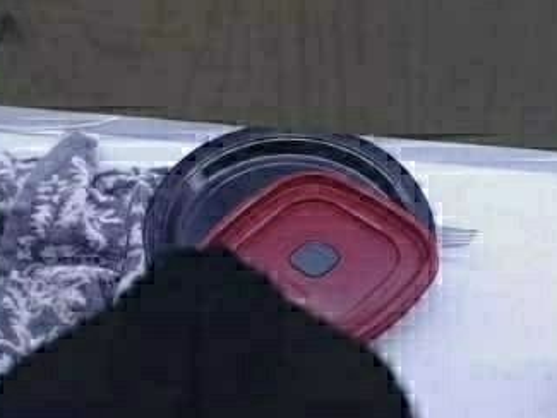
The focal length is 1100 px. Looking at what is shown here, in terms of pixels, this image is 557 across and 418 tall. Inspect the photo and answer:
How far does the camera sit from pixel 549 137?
1.174 ft

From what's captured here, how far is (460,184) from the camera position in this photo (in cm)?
79.8

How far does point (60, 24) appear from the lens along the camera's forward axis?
351 mm

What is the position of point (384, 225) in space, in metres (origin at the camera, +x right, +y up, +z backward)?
(0.073, -0.011, -0.757)

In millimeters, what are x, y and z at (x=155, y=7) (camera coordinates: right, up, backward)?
(-38, 62, -341)

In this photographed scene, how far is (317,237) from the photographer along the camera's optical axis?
2.479 feet

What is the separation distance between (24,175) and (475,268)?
0.33m

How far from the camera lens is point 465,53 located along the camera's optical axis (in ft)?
1.11

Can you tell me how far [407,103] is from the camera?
35.5cm

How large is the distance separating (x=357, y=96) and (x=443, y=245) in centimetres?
43.7

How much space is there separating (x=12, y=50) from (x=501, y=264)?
1.576 feet

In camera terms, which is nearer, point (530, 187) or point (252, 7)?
point (252, 7)

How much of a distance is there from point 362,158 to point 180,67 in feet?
1.44

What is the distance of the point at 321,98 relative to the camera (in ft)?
1.18

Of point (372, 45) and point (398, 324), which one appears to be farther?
point (398, 324)

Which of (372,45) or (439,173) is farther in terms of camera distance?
(439,173)

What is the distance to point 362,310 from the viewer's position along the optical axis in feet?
2.35

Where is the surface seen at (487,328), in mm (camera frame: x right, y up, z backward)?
(138, -78, -730)

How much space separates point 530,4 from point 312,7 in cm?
6.4

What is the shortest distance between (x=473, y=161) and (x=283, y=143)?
0.14 meters

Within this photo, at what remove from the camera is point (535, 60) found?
0.34 meters
